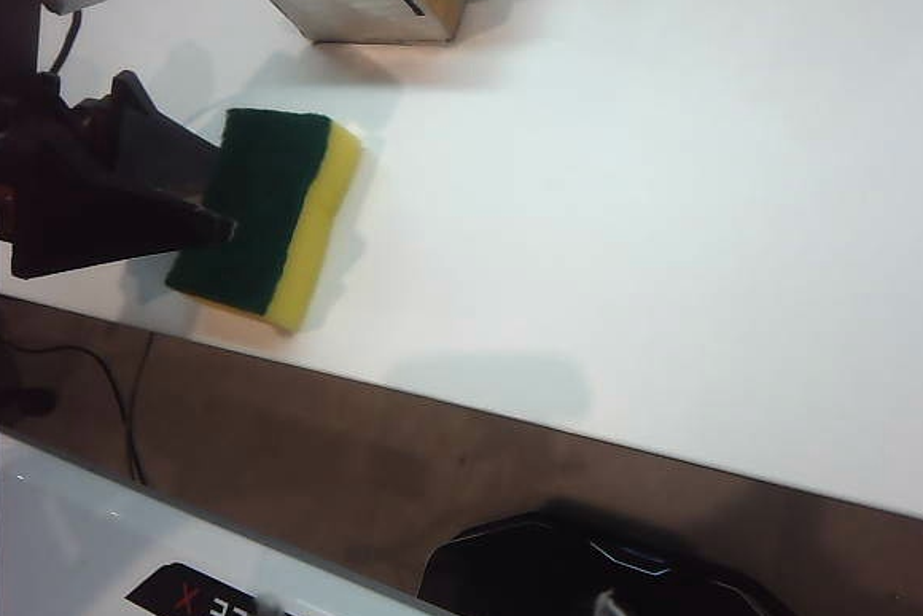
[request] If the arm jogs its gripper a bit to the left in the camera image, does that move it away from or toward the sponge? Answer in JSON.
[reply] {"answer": "toward"}
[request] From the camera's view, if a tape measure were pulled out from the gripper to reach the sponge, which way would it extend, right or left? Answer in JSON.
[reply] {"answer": "left"}
